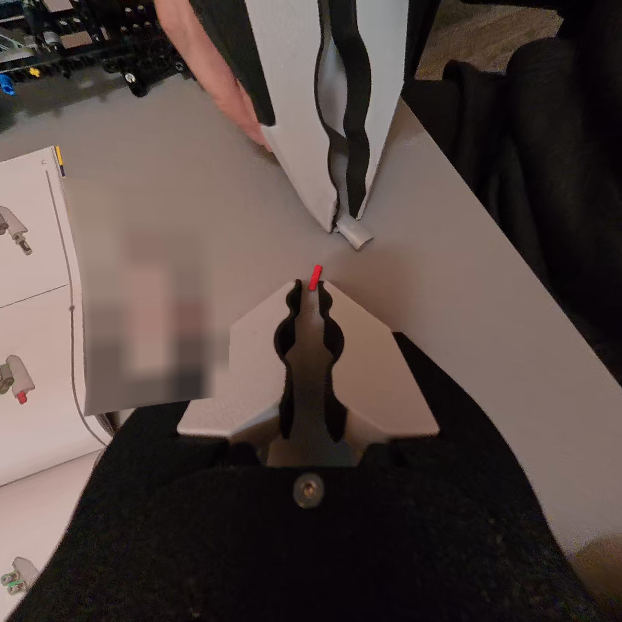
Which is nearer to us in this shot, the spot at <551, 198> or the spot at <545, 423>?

spot at <545, 423>

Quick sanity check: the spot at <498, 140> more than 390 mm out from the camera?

No

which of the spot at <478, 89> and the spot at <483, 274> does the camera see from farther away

spot at <478, 89>

